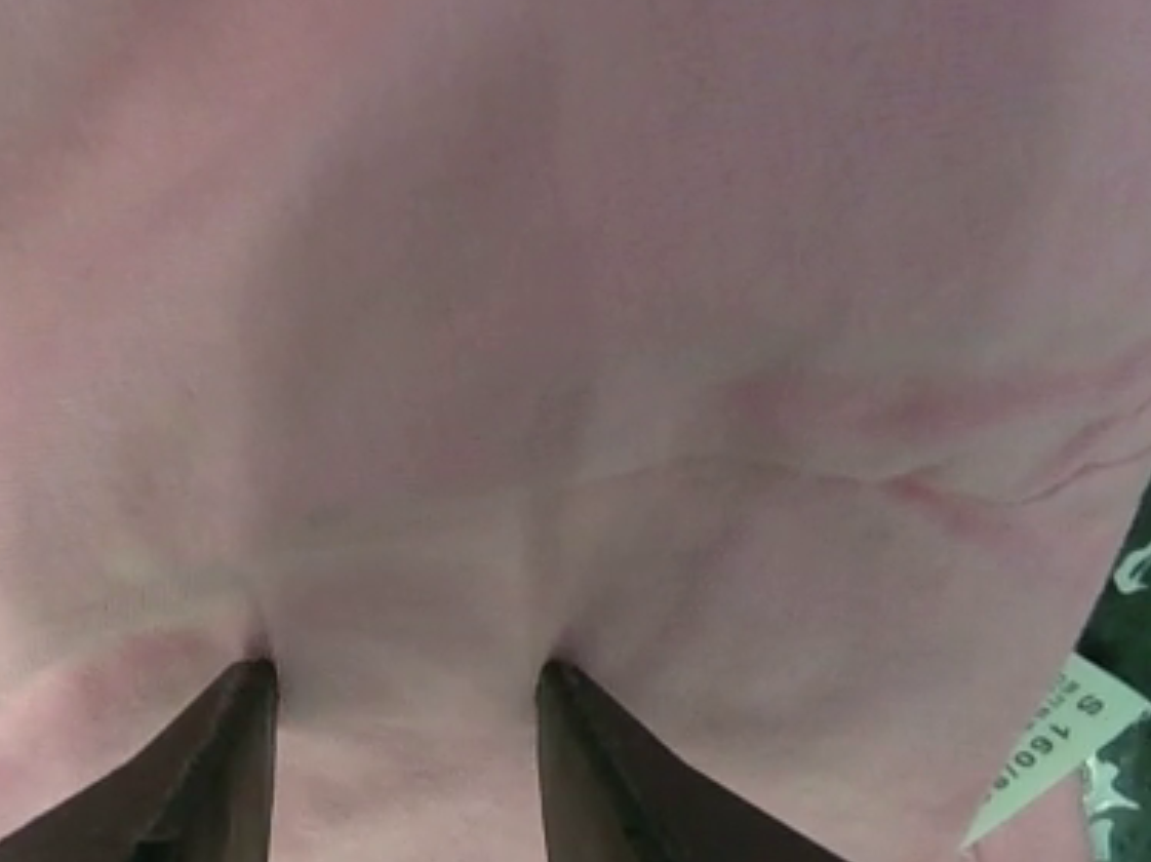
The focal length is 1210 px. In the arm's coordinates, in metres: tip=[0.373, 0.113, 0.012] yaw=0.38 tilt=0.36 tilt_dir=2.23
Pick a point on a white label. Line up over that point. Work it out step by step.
White label: pixel (1087, 709)
Where the gripper would land: (404, 693)
Gap right in the picture: about 0.083 m
Gap up in the picture: about 0.000 m
Picture right, in the arm's axes = (cos(yaw), sin(yaw)) = (cos(0.38), sin(0.38)) = (0.929, 0.371)
Picture up, in the arm's axes = (-sin(yaw), cos(yaw)) = (-0.371, 0.929)
Move = gap right * picture right + gap up * picture up = 0.083 * (0.929, 0.371) + 0.000 * (-0.371, 0.929) = (0.077, 0.031) m
Target = tip + move = (0.373, 0.113) + (0.077, 0.031) = (0.450, 0.144) m
Length of the move = sqrt(0.077^2 + 0.031^2) = 0.083 m
Lined up already (within 0.02 m)? 0.083 >= 0.02, so no
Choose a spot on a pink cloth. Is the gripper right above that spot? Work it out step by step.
Pink cloth: pixel (41, 247)
Where the gripper would land: (404, 693)
Gap right in the picture: about -0.037 m
Gap up in the picture: about 0.055 m
Picture right, in the arm's axes = (cos(yaw), sin(yaw)) = (cos(0.38), sin(0.38)) = (0.929, 0.371)
Picture up, in the arm's axes = (-sin(yaw), cos(yaw)) = (-0.371, 0.929)
Move = gap right * picture right + gap up * picture up = -0.037 * (0.929, 0.371) + 0.055 * (-0.371, 0.929) = (-0.055, 0.037) m
Target = tip + move = (0.373, 0.113) + (-0.055, 0.037) = (0.318, 0.150) m
Length of the move = sqrt((-0.055)^2 + 0.037^2) = 0.066 m
Lined up (within 0.02 m)? 0.066 >= 0.02, so no
